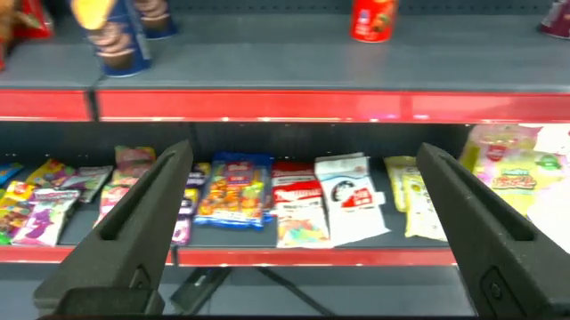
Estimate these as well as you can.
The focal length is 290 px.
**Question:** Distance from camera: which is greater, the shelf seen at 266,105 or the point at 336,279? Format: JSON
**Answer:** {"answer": "point at 336,279"}

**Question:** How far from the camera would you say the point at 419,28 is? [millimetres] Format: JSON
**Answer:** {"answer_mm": 525}

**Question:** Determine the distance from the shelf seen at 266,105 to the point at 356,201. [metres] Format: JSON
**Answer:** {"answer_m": 0.418}

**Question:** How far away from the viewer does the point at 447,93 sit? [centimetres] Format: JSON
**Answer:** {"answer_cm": 37.1}

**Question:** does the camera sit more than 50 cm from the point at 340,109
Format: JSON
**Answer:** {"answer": false}

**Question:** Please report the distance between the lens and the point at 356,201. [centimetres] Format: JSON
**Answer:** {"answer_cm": 70.6}

